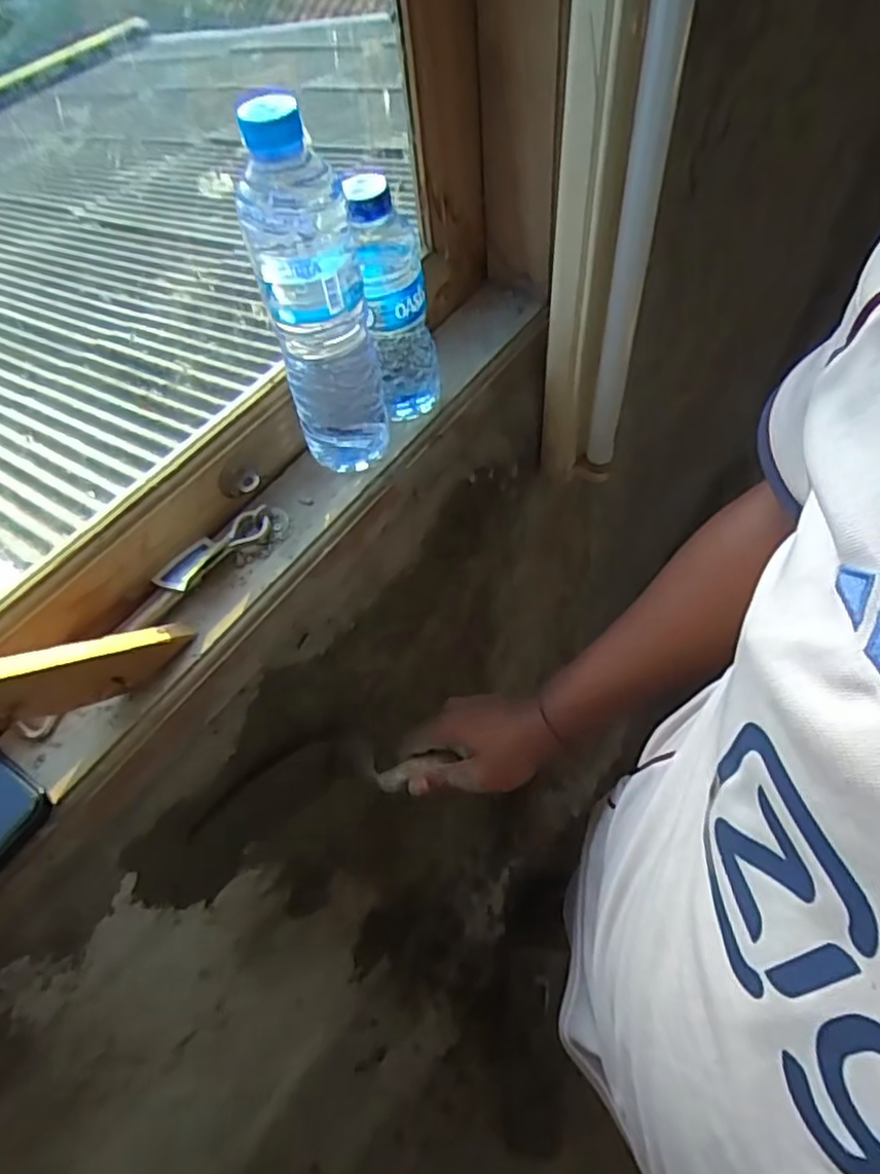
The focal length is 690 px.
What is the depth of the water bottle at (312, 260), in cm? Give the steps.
Opposite edges: (265, 93), (360, 472)
True span ≈ 24.4 cm
Span in pixels = √((360 − 265)² + (472 − 93)²) = 391 px
Distance from the camera = focal length × true span / span in pixels = 690 × 24.4 / 391 = 43.1 cm
